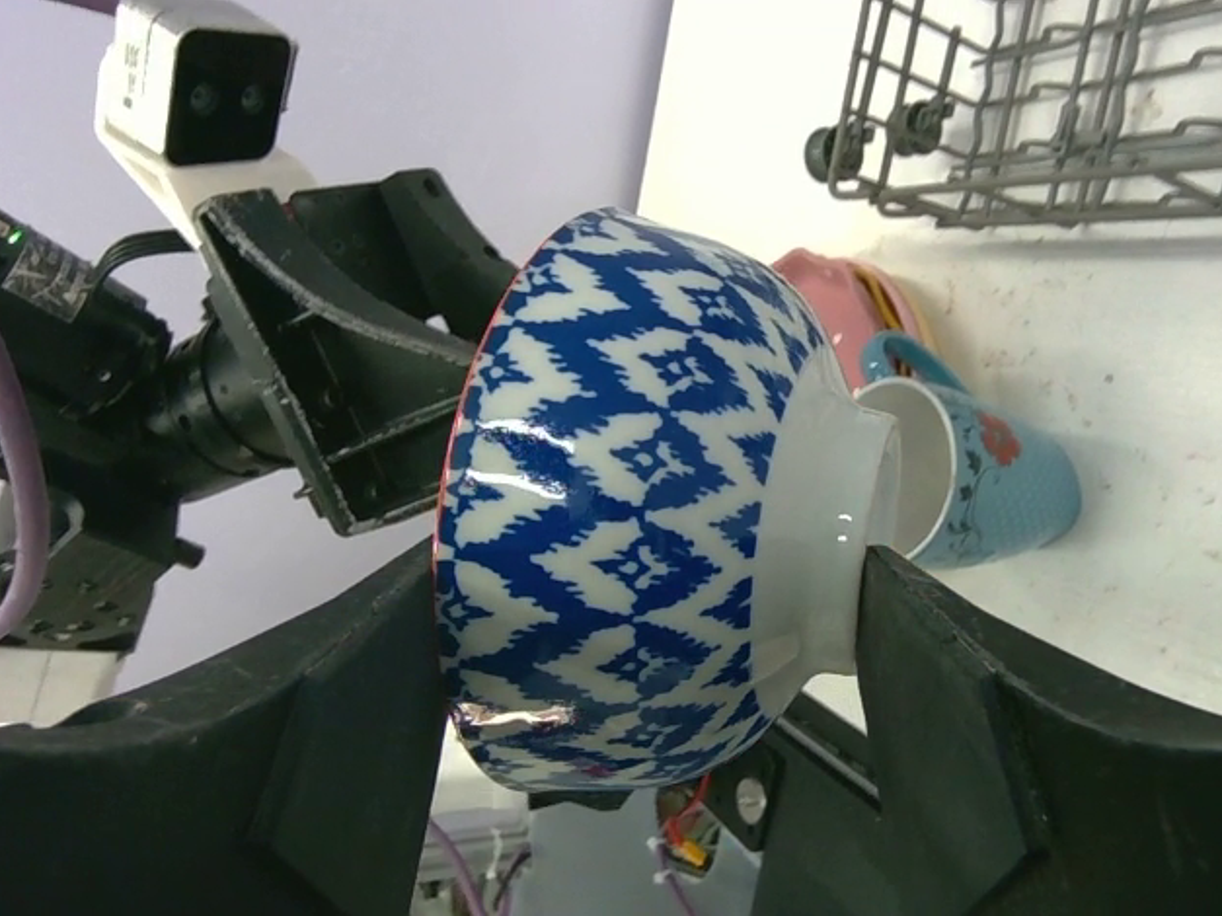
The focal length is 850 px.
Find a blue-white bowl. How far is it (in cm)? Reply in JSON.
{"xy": [671, 466], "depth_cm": 11.9}
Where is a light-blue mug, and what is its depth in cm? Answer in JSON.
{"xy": [992, 488], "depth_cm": 34.5}
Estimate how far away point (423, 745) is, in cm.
11.6
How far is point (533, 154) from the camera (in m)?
0.80
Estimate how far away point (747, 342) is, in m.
0.13
